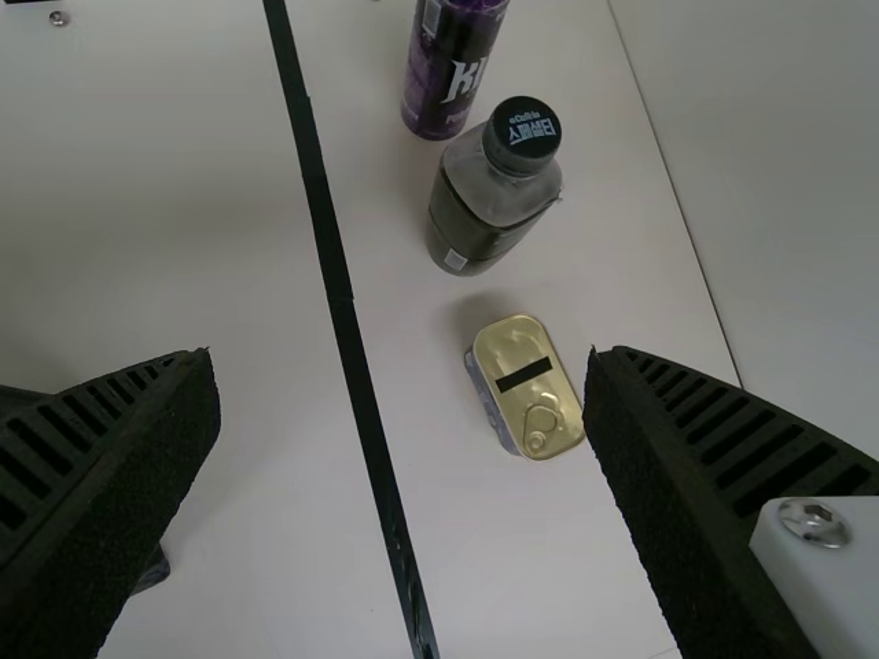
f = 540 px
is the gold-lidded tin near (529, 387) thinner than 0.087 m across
yes
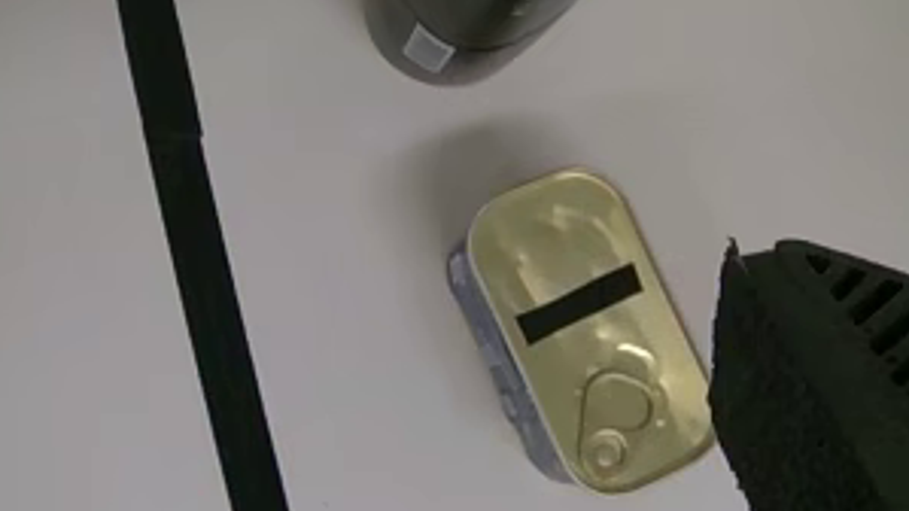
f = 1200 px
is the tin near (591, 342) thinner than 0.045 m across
no
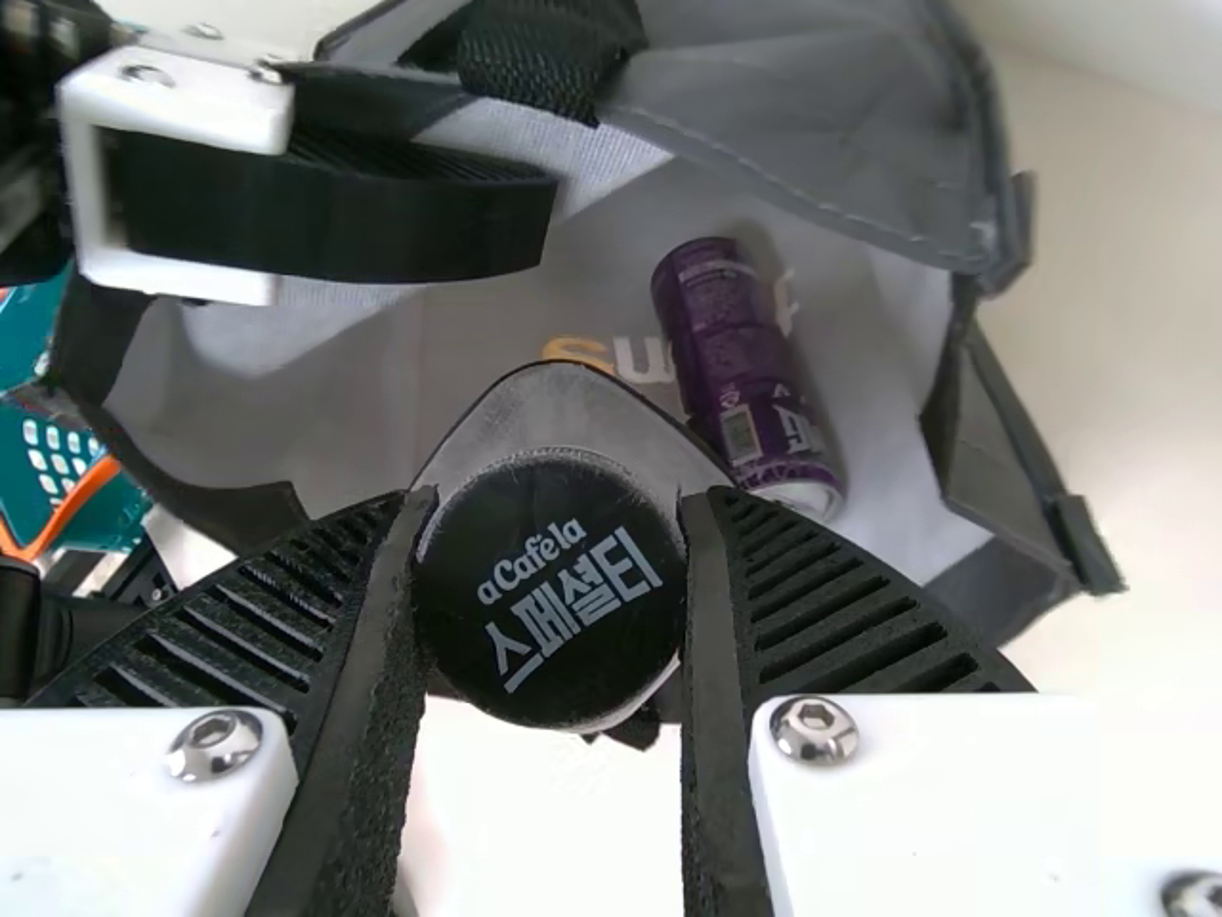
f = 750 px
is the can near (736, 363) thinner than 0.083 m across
yes
